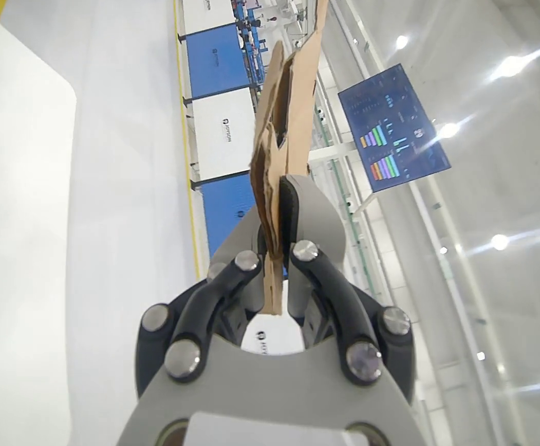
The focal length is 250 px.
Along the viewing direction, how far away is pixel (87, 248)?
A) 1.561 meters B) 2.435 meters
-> A)
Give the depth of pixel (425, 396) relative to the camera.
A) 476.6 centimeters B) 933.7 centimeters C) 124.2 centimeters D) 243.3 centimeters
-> A)
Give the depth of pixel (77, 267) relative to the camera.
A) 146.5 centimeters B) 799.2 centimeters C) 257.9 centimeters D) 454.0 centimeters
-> A)
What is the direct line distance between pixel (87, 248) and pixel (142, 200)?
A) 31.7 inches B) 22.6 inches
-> A)
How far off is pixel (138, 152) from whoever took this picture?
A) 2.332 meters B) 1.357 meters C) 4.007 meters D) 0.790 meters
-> A)
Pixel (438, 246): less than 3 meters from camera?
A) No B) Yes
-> A)
